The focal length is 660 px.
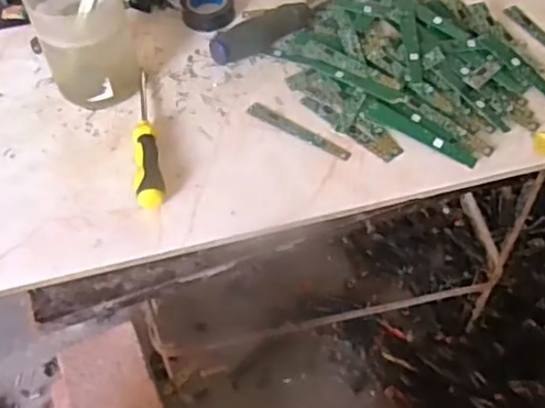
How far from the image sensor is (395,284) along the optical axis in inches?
36.84

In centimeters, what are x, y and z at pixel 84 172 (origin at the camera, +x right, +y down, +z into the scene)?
(-14.8, -2.5, 52.3)

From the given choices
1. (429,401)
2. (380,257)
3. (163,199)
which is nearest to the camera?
(163,199)

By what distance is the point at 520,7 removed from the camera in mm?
619

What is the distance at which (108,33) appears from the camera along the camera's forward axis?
508mm

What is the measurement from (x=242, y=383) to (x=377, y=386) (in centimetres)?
17.5

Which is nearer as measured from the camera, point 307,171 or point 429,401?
point 307,171

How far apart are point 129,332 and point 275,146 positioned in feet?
1.296

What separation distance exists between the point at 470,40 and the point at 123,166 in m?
0.319

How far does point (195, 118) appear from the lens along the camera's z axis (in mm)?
553

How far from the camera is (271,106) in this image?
0.560 metres

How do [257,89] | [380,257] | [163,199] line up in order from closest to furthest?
[163,199]
[257,89]
[380,257]

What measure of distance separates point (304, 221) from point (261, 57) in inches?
6.88

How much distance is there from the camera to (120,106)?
559mm

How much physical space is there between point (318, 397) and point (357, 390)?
5.0 cm

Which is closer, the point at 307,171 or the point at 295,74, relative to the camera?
the point at 307,171

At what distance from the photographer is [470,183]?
1.697 feet

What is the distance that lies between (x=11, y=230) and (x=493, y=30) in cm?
44.2

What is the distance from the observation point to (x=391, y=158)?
1.729 ft

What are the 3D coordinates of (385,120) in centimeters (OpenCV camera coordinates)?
(9.3, -6.9, 54.0)

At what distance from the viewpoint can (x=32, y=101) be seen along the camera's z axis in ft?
1.856

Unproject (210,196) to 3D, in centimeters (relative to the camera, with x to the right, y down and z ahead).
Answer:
(-4.7, -0.6, 51.0)

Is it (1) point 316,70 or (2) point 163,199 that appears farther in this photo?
(1) point 316,70
